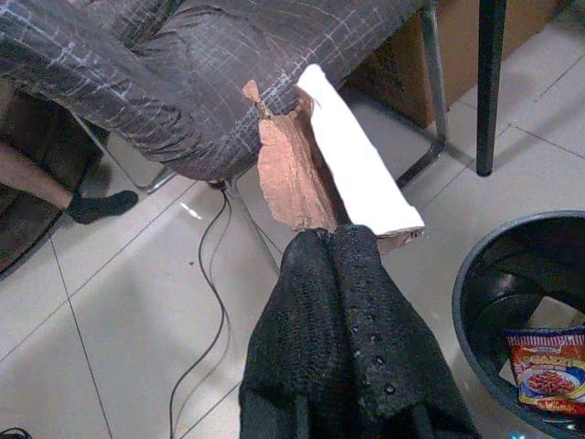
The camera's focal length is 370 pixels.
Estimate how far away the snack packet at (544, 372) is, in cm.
51.6
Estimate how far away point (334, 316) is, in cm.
6.4
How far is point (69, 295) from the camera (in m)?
1.019
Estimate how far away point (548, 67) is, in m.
0.811
